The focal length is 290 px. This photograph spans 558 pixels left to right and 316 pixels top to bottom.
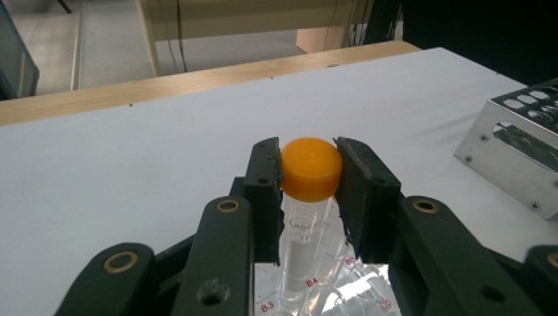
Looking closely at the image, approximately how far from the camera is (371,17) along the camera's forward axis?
144.9 cm

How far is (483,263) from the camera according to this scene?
5.4 cm

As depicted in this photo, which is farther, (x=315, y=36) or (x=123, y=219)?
(x=315, y=36)

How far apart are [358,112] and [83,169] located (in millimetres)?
321

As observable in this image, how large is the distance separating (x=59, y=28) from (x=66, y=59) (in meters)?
0.688

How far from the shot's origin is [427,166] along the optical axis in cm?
31.0

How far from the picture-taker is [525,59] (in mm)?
956

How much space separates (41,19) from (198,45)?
1492 mm

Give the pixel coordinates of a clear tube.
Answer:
[311, 169]

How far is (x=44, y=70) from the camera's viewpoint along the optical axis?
1789mm

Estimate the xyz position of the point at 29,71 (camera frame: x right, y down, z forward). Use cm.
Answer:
(-129.2, -44.8, 147.1)

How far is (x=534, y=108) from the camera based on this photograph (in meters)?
0.271

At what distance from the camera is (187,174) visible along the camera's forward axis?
276 mm

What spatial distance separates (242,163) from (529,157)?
27.1 cm

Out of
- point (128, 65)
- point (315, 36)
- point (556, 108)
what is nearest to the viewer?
point (556, 108)

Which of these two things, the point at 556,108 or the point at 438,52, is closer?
the point at 556,108

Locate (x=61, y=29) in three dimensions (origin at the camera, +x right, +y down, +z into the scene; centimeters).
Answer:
(-178.3, -105.4, 232.4)

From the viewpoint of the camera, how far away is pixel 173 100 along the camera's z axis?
0.370 m
